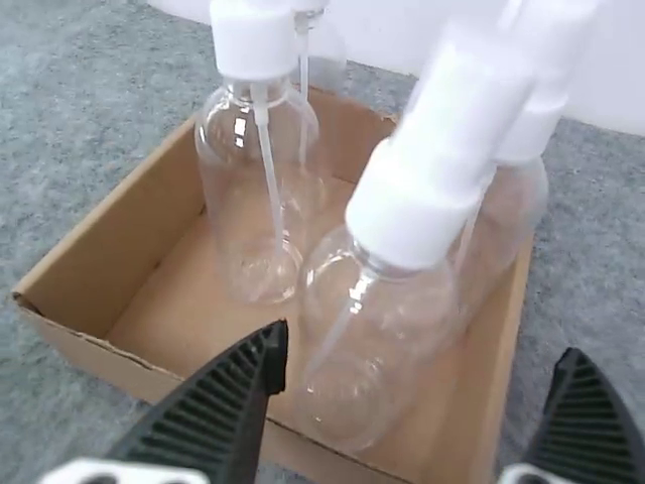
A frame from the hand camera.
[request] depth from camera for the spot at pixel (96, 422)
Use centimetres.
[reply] 21 cm
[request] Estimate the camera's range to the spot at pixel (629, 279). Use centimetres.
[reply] 28 cm
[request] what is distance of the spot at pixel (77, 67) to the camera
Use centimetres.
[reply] 37 cm
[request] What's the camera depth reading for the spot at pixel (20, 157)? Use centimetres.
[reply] 31 cm
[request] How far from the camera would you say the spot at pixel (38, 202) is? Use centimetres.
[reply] 29 cm
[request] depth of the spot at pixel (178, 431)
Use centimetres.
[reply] 9 cm
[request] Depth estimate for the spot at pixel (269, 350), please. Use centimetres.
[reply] 12 cm
